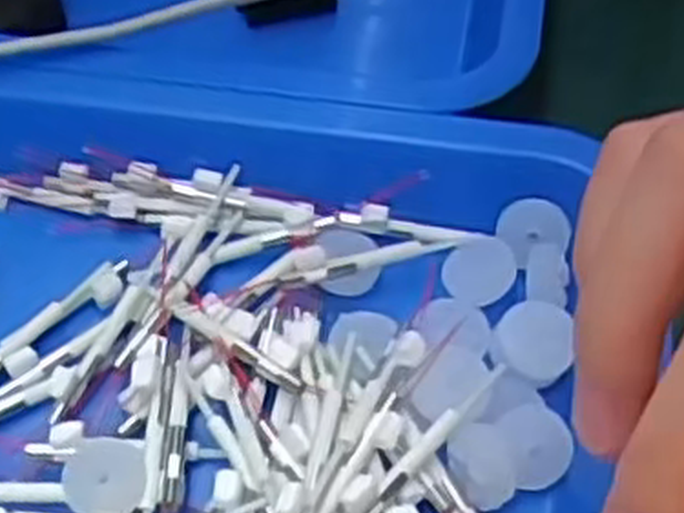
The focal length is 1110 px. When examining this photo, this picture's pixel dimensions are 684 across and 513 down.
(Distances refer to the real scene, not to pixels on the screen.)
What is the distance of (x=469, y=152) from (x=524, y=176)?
1.7 centimetres

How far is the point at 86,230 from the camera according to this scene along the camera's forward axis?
1.123ft

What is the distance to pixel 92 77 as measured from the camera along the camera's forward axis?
34.3 cm

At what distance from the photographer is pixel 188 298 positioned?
31.7cm

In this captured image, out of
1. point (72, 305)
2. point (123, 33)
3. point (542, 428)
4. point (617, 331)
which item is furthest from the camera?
point (123, 33)

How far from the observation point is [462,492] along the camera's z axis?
28.5 cm

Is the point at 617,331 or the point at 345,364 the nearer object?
the point at 617,331

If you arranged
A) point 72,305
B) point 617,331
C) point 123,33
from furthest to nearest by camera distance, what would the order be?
point 123,33, point 72,305, point 617,331

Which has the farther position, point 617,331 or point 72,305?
point 72,305

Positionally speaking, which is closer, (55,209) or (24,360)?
(24,360)

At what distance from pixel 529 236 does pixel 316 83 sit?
0.080 metres

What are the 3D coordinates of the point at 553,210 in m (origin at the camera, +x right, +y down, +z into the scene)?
(0.061, -0.014, 0.329)

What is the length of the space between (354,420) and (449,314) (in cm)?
5.1

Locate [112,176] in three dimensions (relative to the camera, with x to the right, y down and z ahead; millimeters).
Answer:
(-73, -25, 347)

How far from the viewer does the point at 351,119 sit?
1.102 ft

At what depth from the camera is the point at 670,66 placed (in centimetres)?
47.1

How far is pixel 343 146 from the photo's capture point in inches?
13.28

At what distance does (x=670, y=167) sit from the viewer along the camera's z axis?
0.162m

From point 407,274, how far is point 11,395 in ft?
0.386

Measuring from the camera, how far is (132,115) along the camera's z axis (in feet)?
1.108

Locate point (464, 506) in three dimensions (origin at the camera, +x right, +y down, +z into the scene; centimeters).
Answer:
(3.0, 6.2, 28.3)

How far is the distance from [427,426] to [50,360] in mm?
105

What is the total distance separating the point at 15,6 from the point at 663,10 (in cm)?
24.9
